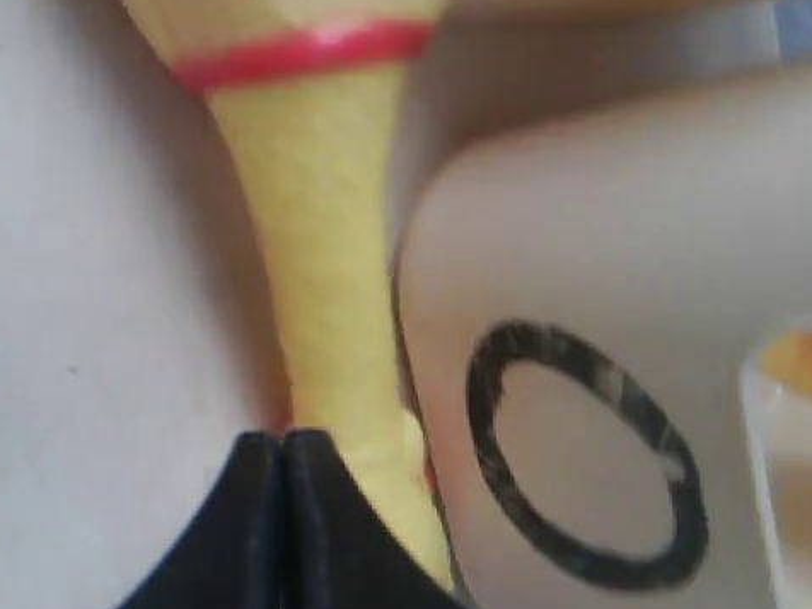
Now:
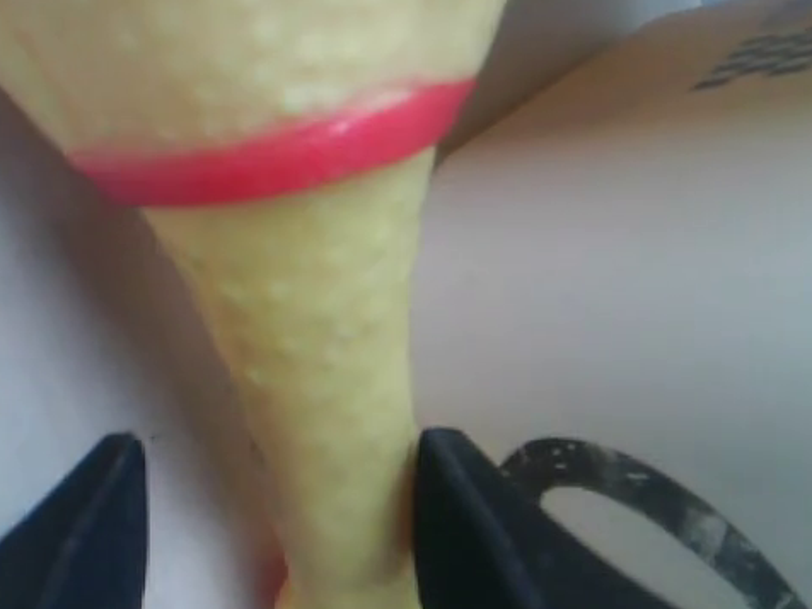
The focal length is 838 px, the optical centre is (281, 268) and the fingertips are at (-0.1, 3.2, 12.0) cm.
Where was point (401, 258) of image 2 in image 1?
[372, 140]
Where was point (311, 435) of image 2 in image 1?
[302, 262]
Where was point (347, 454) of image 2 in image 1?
[326, 280]
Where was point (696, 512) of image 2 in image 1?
[602, 367]
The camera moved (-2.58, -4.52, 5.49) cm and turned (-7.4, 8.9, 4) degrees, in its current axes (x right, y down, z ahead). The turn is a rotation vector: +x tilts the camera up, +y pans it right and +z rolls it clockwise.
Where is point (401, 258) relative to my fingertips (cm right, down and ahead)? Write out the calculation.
Same point in image 1: (372, 140)
Lens distortion: small
With the camera's turn undone = (372, 140) rotated by (7.4, -8.9, -4) degrees = (229, 25)
Disparity in y = 25 − 258 = -233 px
Pixels from centre = 25 − 268 = -243 px
Depth = (focal length × move down − pixels from centre × move ahead) ÷ disparity = (838 × (-4.52) − (-243) × 5.49) ÷ (-233) = (-3787.76 − (-1334.07)) ÷ (-233) = -2453.69 ÷ (-233) = 10.5 cm
Right of the camera = (x − centre x) × depth ÷ focal length = (401 − 281) × 10.5 ÷ 838 = 1.5 cm
Down from the camera = (y − centre y) × depth ÷ focal length = (258 − 268) × 10.5 ÷ 838 = -0.1 cm
From the fingertips = (right, down, depth) − fingertips = (1.5, -0.1, 10.5) − (-0.1, 3.2, 12.0) = (1.6, -3.3, -1.5) cm
Between the fingers? no
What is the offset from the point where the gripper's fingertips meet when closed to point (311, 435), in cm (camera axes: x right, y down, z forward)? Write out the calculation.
Same point in image 1: (302, 262)
Lens distortion: small
With the camera's turn undone = (302, 262) rotated by (7.4, -8.9, -4) degrees = (166, 156)
Disparity in y = 156 − 435 = -279 px
Pixels from centre = 156 − 268 = -112 px
Depth = (focal length × move down − pixels from centre × move ahead) ÷ disparity = (838 × (-4.52) − (-112) × 5.49) ÷ (-279) = (-3787.76 − (-614.88)) ÷ (-279) = -3172.88 ÷ (-279) = 11.4 cm
Right of the camera = (x − centre x) × depth ÷ focal length = (311 − 281) × 11.4 ÷ 838 = 0.4 cm
Down from the camera = (y − centre y) × depth ÷ focal length = (435 − 268) × 11.4 ÷ 838 = 2.3 cm
From the fingertips = (right, down, depth) − fingertips = (0.4, 2.3, 11.4) − (-0.1, 3.2, 12.0) = (0.5, -0.9, -0.6) cm
Between the fingers? maybe
